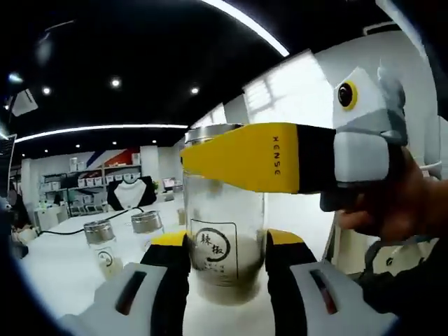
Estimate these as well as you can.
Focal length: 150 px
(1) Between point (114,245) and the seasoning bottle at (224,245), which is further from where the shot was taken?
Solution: point (114,245)
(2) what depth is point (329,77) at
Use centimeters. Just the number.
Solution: 156.7
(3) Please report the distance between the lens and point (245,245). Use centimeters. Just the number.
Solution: 7.5
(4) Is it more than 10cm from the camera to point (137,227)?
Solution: Yes
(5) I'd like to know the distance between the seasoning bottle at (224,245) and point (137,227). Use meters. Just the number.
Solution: 0.150
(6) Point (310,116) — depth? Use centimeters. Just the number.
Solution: 195.4
